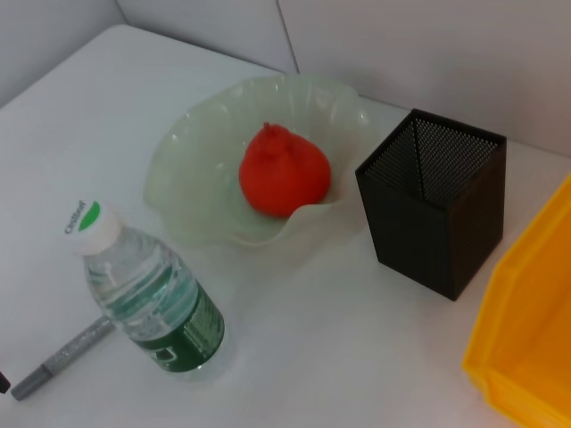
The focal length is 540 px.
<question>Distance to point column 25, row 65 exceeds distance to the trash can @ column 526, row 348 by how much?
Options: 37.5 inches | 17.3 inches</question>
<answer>17.3 inches</answer>
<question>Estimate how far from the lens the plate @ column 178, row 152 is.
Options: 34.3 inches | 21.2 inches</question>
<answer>21.2 inches</answer>
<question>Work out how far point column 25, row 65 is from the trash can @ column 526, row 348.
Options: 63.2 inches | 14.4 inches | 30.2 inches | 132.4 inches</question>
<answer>30.2 inches</answer>
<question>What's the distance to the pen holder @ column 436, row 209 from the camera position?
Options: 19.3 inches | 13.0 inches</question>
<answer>13.0 inches</answer>
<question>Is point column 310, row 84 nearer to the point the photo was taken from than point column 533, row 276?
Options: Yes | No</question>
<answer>No</answer>
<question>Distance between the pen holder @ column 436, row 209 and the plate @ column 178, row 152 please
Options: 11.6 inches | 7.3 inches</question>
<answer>11.6 inches</answer>
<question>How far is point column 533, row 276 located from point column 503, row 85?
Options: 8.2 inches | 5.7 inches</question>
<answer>8.2 inches</answer>
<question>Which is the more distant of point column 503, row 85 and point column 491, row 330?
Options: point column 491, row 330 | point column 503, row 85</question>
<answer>point column 503, row 85</answer>
